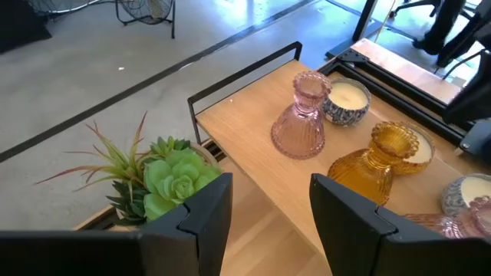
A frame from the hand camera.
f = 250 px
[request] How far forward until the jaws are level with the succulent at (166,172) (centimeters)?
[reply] 15.1
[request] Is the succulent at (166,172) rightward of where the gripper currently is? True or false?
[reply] false
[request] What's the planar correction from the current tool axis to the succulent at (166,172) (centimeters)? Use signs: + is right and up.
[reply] -10.2, -7.3
